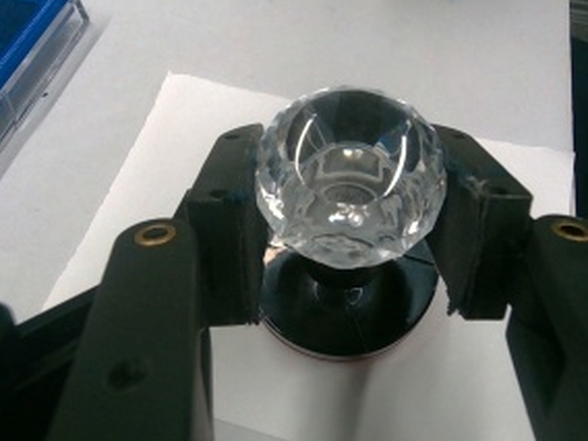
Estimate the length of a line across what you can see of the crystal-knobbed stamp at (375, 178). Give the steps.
Real size ≈ 3.6 cm
Edges: (255, 178), (446, 178)
Apparent size = 446 − 255 = 191 px
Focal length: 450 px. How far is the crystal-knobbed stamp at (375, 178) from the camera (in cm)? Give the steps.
Depth = focal length × real size ÷ apparent size = 450 × 3.6 ÷ 191 = 8.5 cm
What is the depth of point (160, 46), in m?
0.179
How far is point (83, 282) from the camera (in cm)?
13.4
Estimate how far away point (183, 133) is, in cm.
16.0
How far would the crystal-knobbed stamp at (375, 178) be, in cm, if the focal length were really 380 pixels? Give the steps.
Depth = focal length × real size ÷ apparent size = 380 × 3.6 ÷ 191 = 7.2 cm
